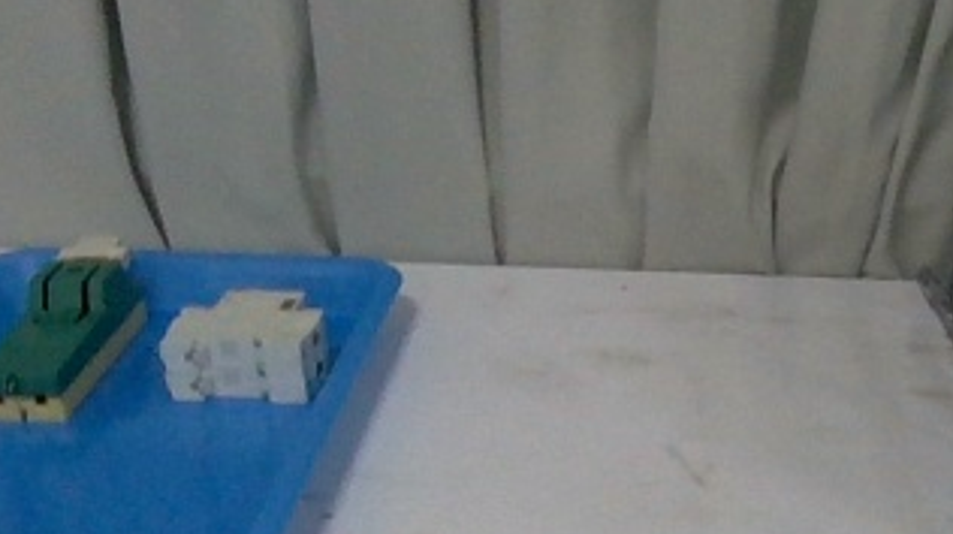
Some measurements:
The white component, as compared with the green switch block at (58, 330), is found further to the right in the image.
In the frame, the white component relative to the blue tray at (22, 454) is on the right.
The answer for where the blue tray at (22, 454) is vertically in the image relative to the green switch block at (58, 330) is down.
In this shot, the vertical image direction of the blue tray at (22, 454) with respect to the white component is down.
